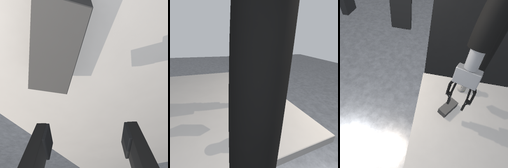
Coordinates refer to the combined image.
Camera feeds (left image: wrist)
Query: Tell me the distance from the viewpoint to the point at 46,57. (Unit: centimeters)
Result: 13.9 cm
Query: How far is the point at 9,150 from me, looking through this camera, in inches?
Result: 71.4 in
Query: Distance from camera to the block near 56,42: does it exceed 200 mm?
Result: No
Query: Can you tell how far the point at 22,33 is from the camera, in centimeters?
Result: 15.7 cm
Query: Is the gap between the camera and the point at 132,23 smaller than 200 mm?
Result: Yes
